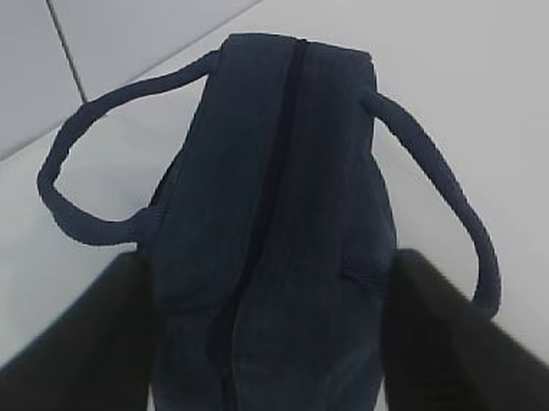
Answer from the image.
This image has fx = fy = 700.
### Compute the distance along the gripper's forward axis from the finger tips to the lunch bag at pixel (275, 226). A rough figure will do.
Approximately 209 millimetres

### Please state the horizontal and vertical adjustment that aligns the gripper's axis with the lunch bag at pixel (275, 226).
Right by 7 millimetres; down by 106 millimetres

